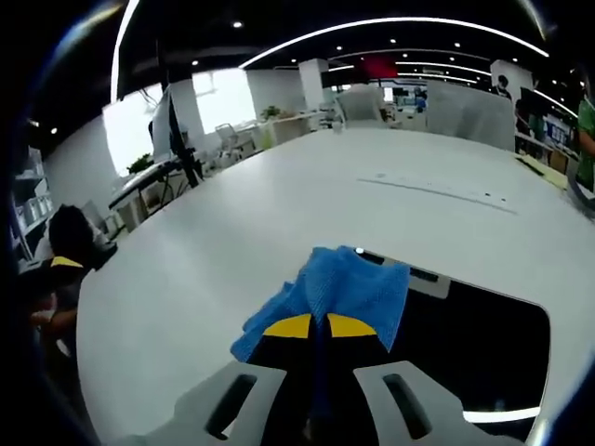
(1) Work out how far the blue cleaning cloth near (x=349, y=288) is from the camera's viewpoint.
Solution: From the viewpoint of this photo, the blue cleaning cloth near (x=349, y=288) is 124 mm away.
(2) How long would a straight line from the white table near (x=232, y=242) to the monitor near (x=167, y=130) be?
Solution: The segment joining the white table near (x=232, y=242) and the monitor near (x=167, y=130) has a length of 478 mm.
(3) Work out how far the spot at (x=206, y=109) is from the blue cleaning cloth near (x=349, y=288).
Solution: The 3D distance between the spot at (x=206, y=109) and the blue cleaning cloth near (x=349, y=288) comes to 5012 mm.
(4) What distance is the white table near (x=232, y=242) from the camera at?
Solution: The distance from the camera to the white table near (x=232, y=242) is 239 mm.
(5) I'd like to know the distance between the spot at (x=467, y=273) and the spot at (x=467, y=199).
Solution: The vector from the spot at (x=467, y=273) to the spot at (x=467, y=199) has a length of 157 mm.
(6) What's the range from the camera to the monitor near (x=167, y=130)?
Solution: The camera sees the monitor near (x=167, y=130) at a depth of 417 mm.
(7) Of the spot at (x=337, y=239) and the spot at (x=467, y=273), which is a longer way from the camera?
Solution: Between the spot at (x=337, y=239) and the spot at (x=467, y=273), the greater distance from the camera belongs to the spot at (x=337, y=239).
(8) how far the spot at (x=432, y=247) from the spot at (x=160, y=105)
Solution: The spot at (x=432, y=247) and the spot at (x=160, y=105) are 841 mm apart.
